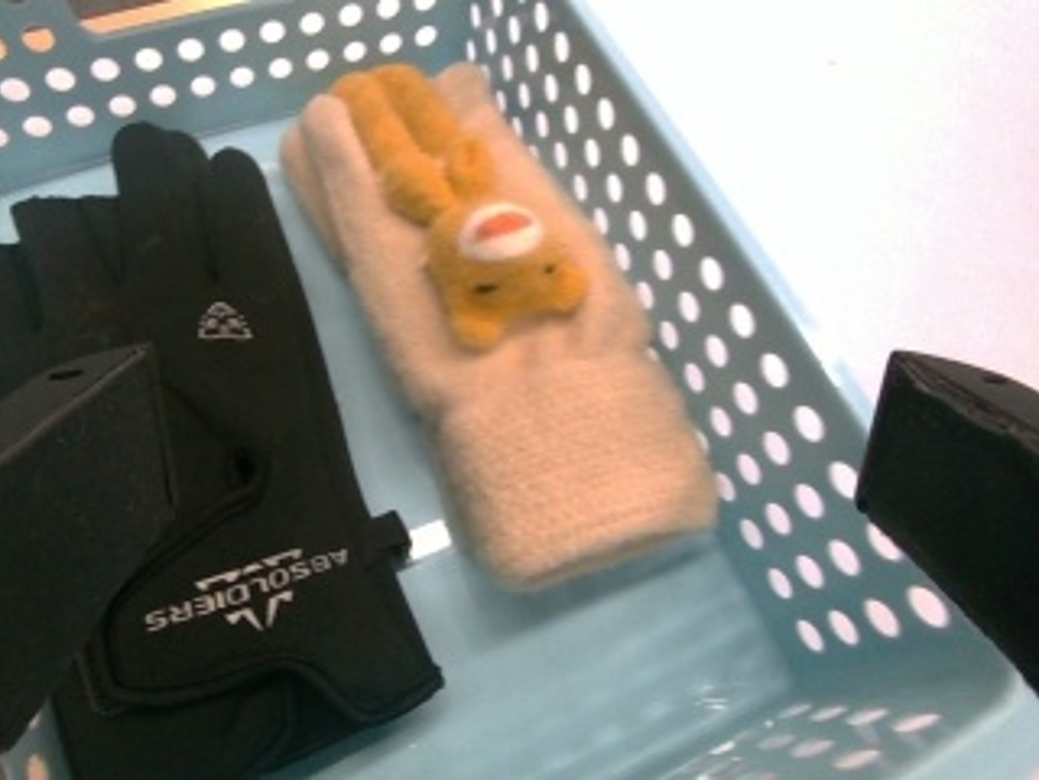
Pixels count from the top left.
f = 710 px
**If this image were projected onto a see-through screen, is the teal basket at (764, 654) on the right or left for viewers behind the screen?**
left

**Where would the teal basket at (764, 654) land, bottom or top, once the image is given a quarter-turn clockwise?**
bottom

